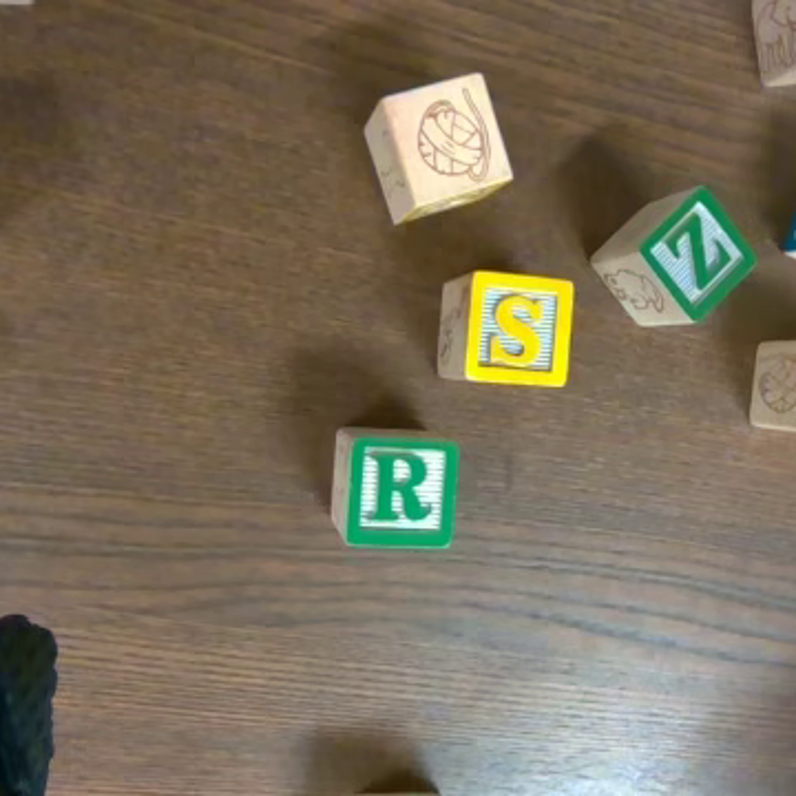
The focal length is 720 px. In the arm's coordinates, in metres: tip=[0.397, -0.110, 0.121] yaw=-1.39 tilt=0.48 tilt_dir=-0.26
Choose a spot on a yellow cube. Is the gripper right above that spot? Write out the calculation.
Yellow cube: pixel (507, 310)
Where the gripper would land: (313, 498)
Offset right in the image ≈ 0.051 m
Offset up in the image ≈ 0.057 m
Image right, in the arm's axes = (cos(yaw), sin(yaw)) = (cos(-1.39), sin(-1.39)) = (0.180, -0.984)
Image up, in the arm's axes = (-sin(yaw), cos(yaw)) = (0.984, 0.180)
Move = offset right * image right + offset up * image up = 0.051 * (0.180, -0.984) + 0.057 * (0.984, 0.180) = (0.065, -0.040) m
Goal = tip + move = (0.397, -0.110) + (0.065, -0.040) = (0.462, -0.150) m
Distance to move = sqrt(0.065^2 + (-0.040)^2) = 0.076 m
Lined up (within 0.02 m)? 0.076 >= 0.02, so no
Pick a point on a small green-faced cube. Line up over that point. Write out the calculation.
Small green-faced cube: pixel (394, 465)
Where the gripper would land: (313, 498)
Offset right in the image ≈ 0.020 m
Offset up in the image ≈ 0.014 m
Image right, in the arm's axes = (cos(yaw), sin(yaw)) = (cos(-1.39), sin(-1.39)) = (0.180, -0.984)
Image up, in the arm's axes = (-sin(yaw), cos(yaw)) = (0.984, 0.180)
Move = offset right * image right + offset up * image up = 0.020 * (0.180, -0.984) + 0.014 * (0.984, 0.180) = (0.017, -0.017) m
Goal = tip + move = (0.397, -0.110) + (0.017, -0.017) = (0.414, -0.127) m
Distance to move = sqrt(0.017^2 + (-0.017)^2) = 0.024 m
Already lined up (within 0.02 m)? 0.024 >= 0.02, so no
